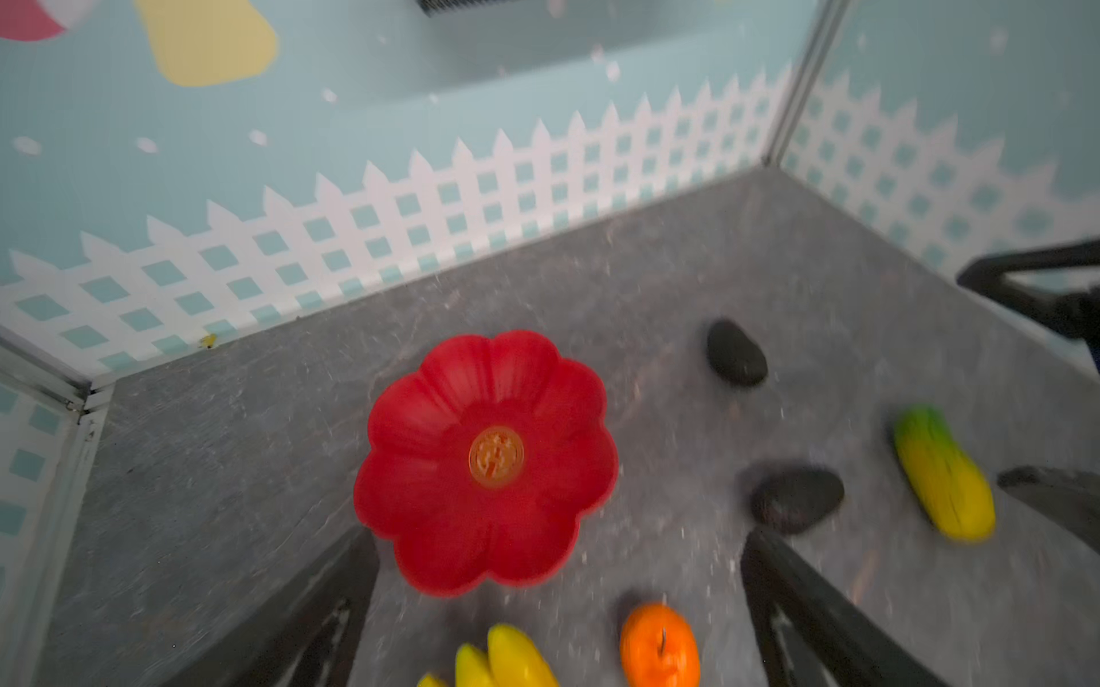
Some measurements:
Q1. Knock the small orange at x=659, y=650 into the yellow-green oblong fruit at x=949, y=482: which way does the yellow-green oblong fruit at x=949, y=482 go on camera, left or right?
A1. Right.

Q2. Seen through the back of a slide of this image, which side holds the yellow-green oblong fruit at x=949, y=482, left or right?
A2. Left.

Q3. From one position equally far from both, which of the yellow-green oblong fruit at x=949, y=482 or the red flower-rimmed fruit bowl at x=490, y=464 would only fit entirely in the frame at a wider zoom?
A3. The red flower-rimmed fruit bowl.

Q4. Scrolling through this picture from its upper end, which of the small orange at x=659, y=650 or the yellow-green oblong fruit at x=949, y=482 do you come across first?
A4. The yellow-green oblong fruit.

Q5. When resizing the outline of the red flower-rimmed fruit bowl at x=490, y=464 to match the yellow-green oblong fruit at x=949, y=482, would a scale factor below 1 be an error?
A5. No.

